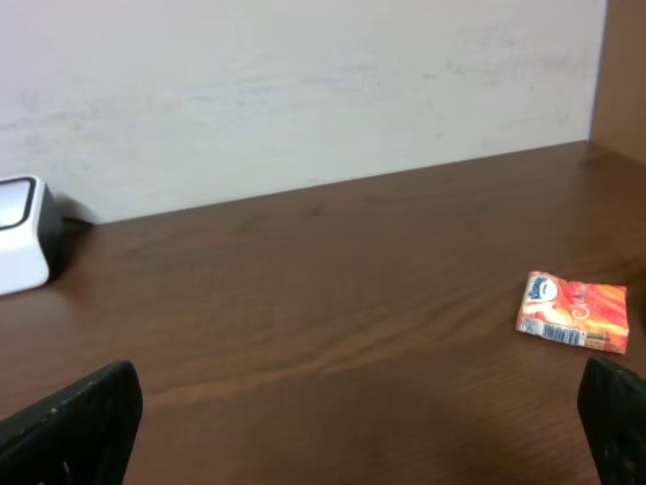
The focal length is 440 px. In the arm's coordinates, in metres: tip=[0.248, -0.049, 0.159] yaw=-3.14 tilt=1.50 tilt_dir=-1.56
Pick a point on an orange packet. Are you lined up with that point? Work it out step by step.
Orange packet: pixel (571, 310)
Spot straight below the gripper: below the picture
Gap right in the picture ≈ 0.149 m
Gap up in the picture ≈ 0.203 m
Picture right, in the arm's axes = (cos(yaw), sin(yaw)) = (cos(-3.14), sin(-3.14)) = (-1.000, -0.002)
Picture up, in the arm's axes = (-sin(yaw), cos(yaw)) = (0.002, -1.000)
Move = gap right × picture right + gap up × picture up = 0.149 × (-1.000, -0.002) + 0.203 × (0.002, -1.000) = (-0.149, -0.203) m
Target = tip + move = (0.248, -0.049) + (-0.149, -0.203) = (0.099, -0.252) m
Length of the move = √((-0.149)² + (-0.203)²) = 0.252 m
Lined up (within 0.02 m)? 0.252 ≥ 0.02, so no
